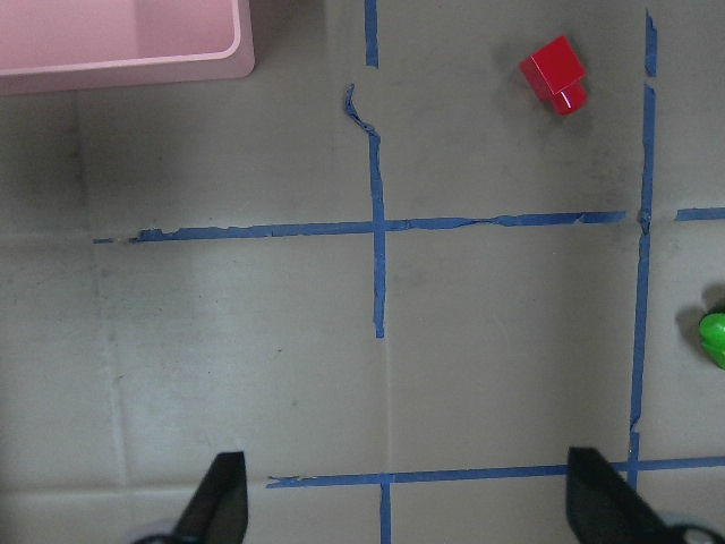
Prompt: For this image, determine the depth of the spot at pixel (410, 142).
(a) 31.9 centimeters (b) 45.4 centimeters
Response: b

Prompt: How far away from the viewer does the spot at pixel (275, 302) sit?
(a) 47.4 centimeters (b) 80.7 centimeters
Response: a

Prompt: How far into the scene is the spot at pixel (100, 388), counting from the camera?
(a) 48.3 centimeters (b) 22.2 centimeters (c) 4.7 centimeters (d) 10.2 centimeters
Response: a

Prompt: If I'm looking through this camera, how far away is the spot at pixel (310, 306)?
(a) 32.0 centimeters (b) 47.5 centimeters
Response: b

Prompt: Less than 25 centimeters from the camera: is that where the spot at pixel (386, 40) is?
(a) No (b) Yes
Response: a

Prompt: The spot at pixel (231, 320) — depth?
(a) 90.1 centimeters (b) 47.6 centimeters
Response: b

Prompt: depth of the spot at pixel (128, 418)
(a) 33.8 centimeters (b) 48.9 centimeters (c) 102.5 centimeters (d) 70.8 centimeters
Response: b

